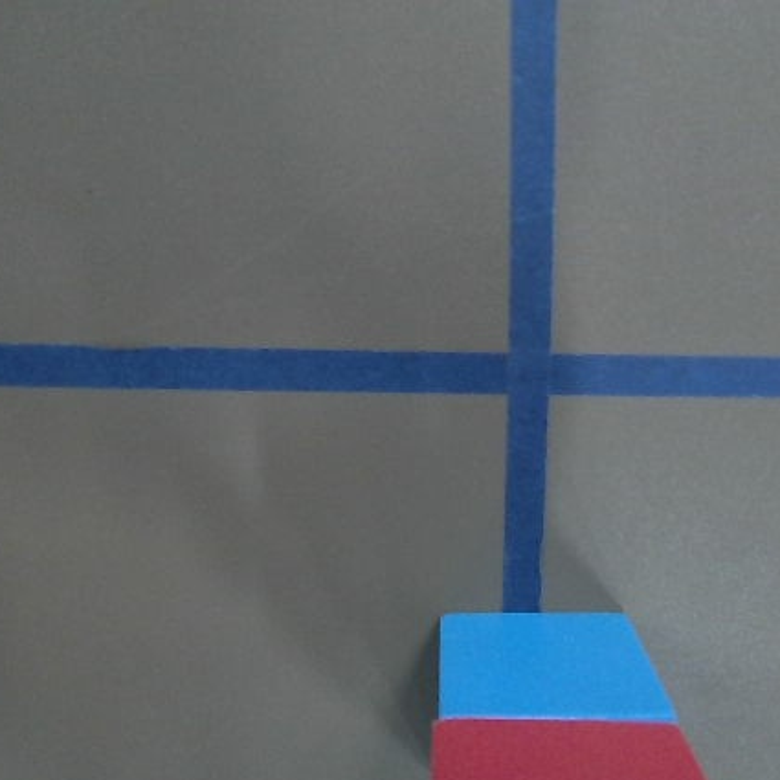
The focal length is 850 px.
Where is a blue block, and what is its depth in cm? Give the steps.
Position in the image: (542, 665)
Edges: (441, 664), (652, 668)
Size in pixels = sqrt((652 - 441)^2 + (668 - 664)^2) = 211 px
Actual size: about 4.7 cm
Depth = focal length * actual size / size in pixels = 850 * 4.7 / 211 = 18.9 cm
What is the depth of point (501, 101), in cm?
19.0
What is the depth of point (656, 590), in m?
0.220
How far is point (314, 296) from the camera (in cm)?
19.7
